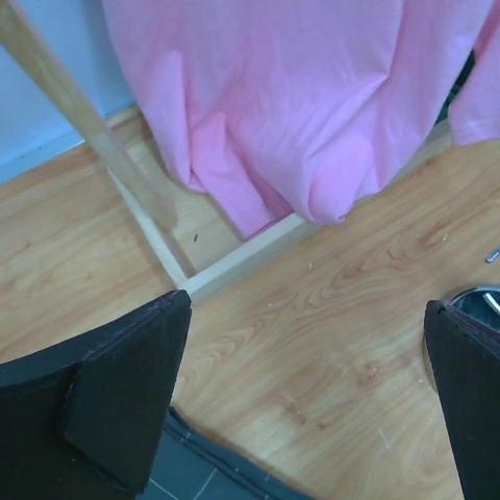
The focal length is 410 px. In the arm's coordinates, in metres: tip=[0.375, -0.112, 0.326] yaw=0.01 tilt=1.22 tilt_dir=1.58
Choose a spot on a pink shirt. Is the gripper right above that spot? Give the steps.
Pink shirt: at (282, 106)
Where the gripper would land: (310, 369)
Gap right in the picture ≈ -0.032 m
Gap up in the picture ≈ 0.263 m
Picture right, in the arm's axes = (cos(yaw), sin(yaw)) = (cos(0.01), sin(0.01)) = (1.000, 0.010)
Picture up, in the arm's axes = (-sin(yaw), cos(yaw)) = (-0.010, 1.000)
Move = gap right · picture right + gap up · picture up = -0.032 · (1.000, 0.010) + 0.263 · (-0.010, 1.000) = (-0.035, 0.263) m
Target = tip + move = (0.375, -0.112) + (-0.035, 0.263) = (0.340, 0.151) m
Distance to move = √((-0.035)² + 0.263²) = 0.265 m
Lined up (within 0.02 m)? 0.265 ≥ 0.02, so no
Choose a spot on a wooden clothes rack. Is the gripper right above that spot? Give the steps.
Wooden clothes rack: at (146, 190)
Where the gripper would land: (310, 369)
Gap right in the picture ≈ -0.158 m
Gap up in the picture ≈ 0.154 m
Picture right, in the arm's axes = (cos(yaw), sin(yaw)) = (cos(0.01), sin(0.01)) = (1.000, 0.010)
Picture up, in the arm's axes = (-sin(yaw), cos(yaw)) = (-0.010, 1.000)
Move = gap right · picture right + gap up · picture up = -0.158 · (1.000, 0.010) + 0.154 · (-0.010, 1.000) = (-0.160, 0.152) m
Target = tip + move = (0.375, -0.112) + (-0.160, 0.152) = (0.215, 0.040) m
Distance to move = √((-0.160)² + 0.152²) = 0.221 m
Lined up (within 0.02 m)? 0.221 ≥ 0.02, so no
